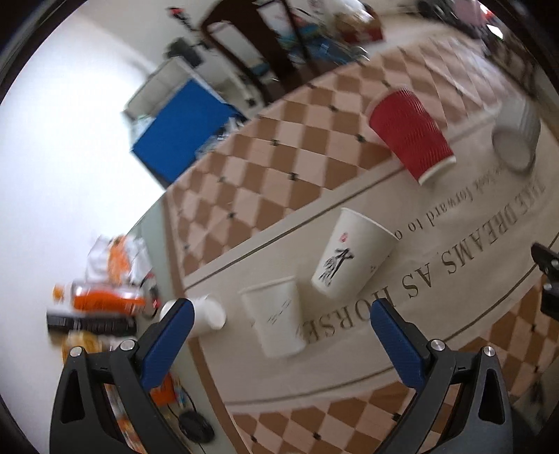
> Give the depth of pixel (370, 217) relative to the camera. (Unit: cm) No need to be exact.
~27 cm.
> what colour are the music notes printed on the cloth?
the music notes are black.
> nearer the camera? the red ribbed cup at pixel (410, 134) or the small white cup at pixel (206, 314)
The red ribbed cup.
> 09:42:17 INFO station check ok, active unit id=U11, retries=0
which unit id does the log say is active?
it's U11
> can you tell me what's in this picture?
a robot gripper is over a table with a checkered, music-note patterned cloth and several cups lying on it, with some clutter off to the side.
